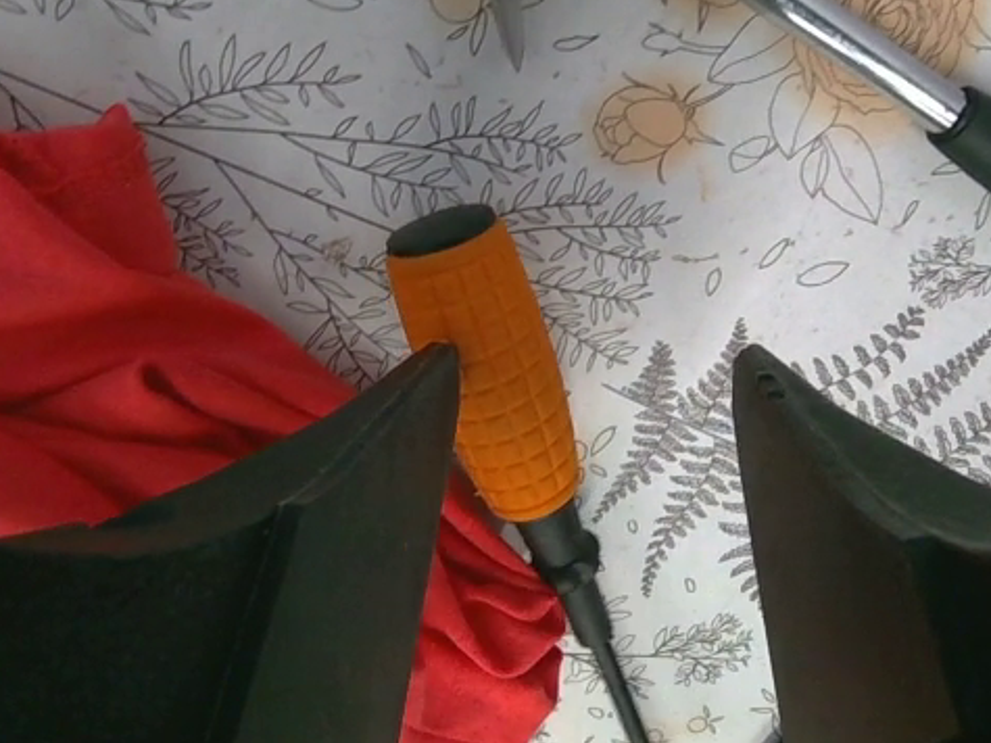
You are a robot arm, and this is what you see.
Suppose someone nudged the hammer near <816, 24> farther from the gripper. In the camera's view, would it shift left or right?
right
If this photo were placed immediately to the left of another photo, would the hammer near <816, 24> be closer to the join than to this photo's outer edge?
yes
